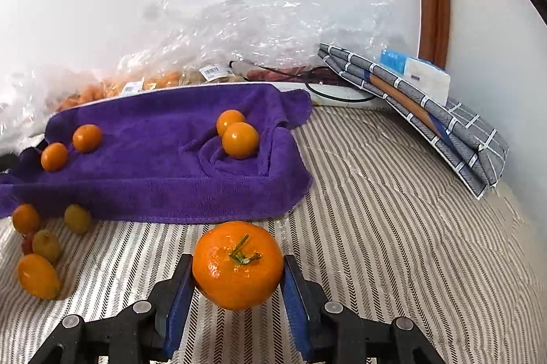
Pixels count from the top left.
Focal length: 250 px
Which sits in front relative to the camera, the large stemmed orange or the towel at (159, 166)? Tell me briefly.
The nearer one is the large stemmed orange.

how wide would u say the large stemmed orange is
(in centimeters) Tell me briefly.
3.9 cm wide.

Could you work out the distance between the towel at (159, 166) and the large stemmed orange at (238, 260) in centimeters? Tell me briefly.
They're about 16.6 cm apart.

